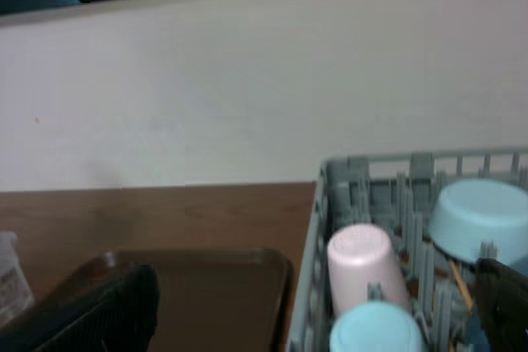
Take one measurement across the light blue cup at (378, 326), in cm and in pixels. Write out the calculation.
True span ≈ 5.2 cm
Endpoints: (334, 326), (417, 326)
Span in the image = 417 − 334 = 83 px
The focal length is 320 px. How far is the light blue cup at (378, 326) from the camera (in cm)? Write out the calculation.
Distance from the camera = focal length × true span / span in the image = 320 × 5.2 / 83 = 20.0 cm
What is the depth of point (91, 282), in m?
0.434
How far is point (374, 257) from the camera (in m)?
0.267
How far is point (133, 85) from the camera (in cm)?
63.4
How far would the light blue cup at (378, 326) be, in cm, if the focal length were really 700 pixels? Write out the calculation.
Distance from the camera = focal length × true span / span in the image = 700 × 5.2 / 83 = 43.9 cm
